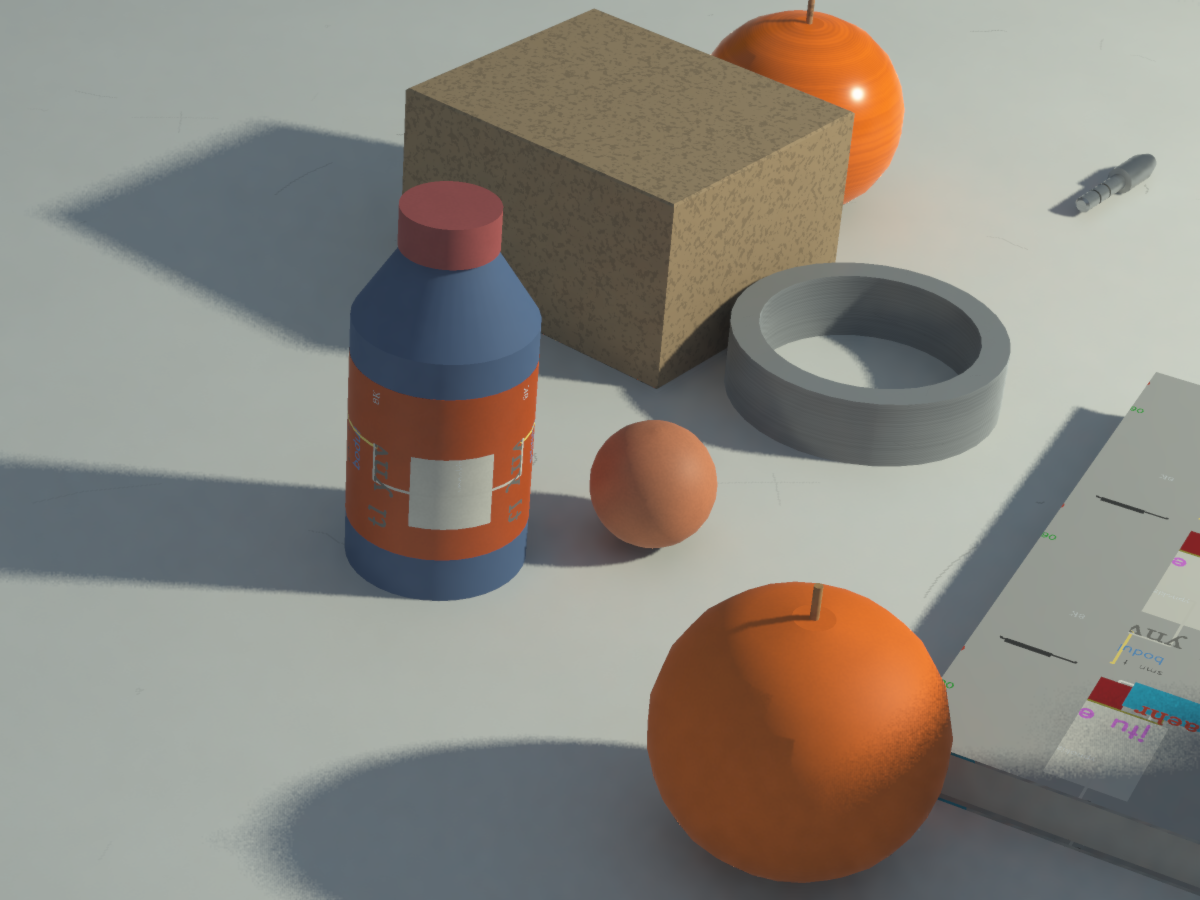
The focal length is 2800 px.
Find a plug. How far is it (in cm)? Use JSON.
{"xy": [1119, 181], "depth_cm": 109.7}
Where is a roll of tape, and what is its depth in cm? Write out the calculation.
Pixel: (864, 412)
Edge pixels: (727, 349), (1005, 379)
Span in pixels = √((1005 − 727)² + (379 − 349)²) = 280 px
Actual span ≈ 9.4 cm
Depth = focal length × actual span / span in pixels = 2800 × 9.4 / 280 = 94.0 cm
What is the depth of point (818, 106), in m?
0.988
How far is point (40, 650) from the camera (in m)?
0.810
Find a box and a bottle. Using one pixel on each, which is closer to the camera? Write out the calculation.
Box: at (635, 182), depth ≈ 92.9 cm
Bottle: at (441, 404), depth ≈ 80.6 cm
Comparison: 80.6 < 92.9
Answer: bottle
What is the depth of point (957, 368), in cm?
97.8
